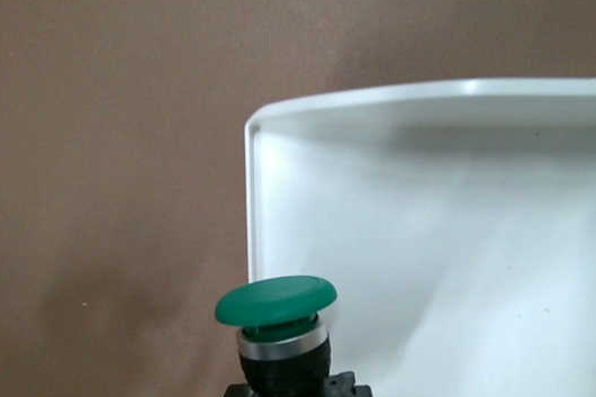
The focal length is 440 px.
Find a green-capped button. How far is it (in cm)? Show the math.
Position in the image: (278, 300)
Edges: (216, 310), (335, 293)
Size in pixels = √((335 − 216)² + (310 − 293)²) = 120 px
True size ≈ 3.9 cm
Depth = focal length × true size ÷ size in pixels = 440 × 3.9 ÷ 120 = 14.3 cm
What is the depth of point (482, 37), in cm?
25.7
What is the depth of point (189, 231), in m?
0.276
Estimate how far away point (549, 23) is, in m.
0.256
